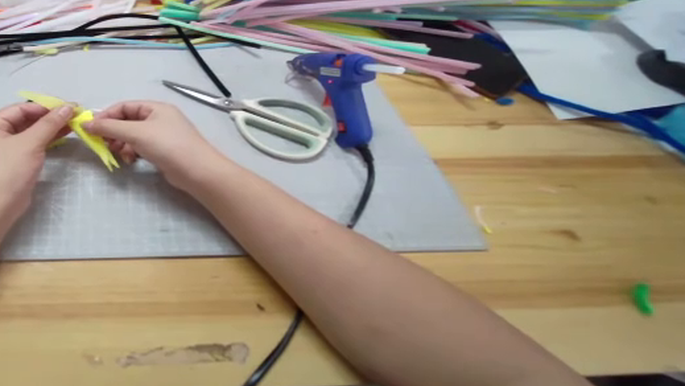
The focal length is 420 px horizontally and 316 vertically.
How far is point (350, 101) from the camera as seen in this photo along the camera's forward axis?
39.9cm

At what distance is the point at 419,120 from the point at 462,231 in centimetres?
15.0

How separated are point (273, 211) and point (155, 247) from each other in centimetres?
9.4

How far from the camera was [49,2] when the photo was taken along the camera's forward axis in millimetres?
356

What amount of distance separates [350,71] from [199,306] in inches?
10.38

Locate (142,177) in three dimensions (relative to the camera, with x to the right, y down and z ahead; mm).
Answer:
(-148, -8, 320)

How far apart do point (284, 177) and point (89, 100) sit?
0.654 feet

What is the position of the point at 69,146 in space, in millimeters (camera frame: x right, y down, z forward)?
(-210, -40, 301)

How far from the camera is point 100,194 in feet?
0.974

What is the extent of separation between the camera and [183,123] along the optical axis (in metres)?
0.290

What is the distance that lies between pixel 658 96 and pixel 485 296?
0.375m

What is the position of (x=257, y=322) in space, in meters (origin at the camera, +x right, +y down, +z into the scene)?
(-0.056, 0.113, 0.313)

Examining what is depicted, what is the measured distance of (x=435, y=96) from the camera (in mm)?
524

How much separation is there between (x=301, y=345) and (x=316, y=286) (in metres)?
0.062

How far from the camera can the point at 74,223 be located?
0.278m

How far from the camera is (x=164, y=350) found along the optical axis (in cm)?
27.6

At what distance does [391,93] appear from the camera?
19.83 inches

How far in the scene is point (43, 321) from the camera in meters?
0.246
